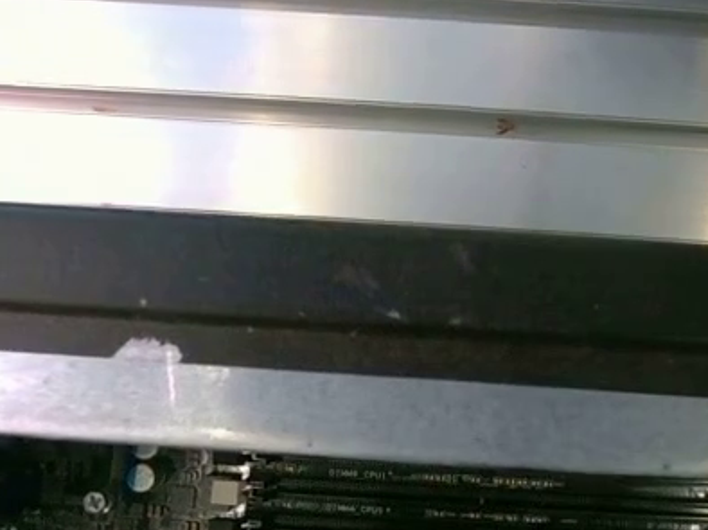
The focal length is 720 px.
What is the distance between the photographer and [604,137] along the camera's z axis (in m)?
0.24

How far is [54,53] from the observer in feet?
0.85

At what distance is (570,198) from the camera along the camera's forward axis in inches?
9.29

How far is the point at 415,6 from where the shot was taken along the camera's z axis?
25.0 centimetres

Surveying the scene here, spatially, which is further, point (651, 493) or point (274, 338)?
point (651, 493)

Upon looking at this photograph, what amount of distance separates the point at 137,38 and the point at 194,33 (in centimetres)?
1.9

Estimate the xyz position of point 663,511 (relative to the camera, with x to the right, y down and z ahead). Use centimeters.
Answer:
(8.7, 6.9, 18.7)

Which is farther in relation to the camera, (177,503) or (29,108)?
(29,108)

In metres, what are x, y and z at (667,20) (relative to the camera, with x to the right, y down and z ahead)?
(0.107, -0.084, 0.240)

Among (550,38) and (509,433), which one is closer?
(509,433)

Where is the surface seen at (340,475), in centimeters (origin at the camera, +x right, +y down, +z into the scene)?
(-0.4, 5.7, 19.0)

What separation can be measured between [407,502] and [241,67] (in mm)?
154

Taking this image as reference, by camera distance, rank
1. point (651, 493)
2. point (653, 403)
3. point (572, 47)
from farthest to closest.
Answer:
point (572, 47)
point (651, 493)
point (653, 403)

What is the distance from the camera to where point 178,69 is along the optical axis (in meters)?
0.26

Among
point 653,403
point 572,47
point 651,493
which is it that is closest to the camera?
point 653,403

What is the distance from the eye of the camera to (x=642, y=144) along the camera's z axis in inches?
9.32

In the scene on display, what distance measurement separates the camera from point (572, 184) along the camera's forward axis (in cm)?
23.7

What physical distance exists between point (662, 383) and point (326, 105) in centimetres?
20.8

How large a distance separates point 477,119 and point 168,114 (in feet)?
0.34

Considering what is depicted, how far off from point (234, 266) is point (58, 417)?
1.9 centimetres

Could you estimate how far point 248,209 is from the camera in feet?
0.81

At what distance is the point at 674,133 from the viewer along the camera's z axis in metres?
0.24

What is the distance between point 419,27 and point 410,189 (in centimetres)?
5.6
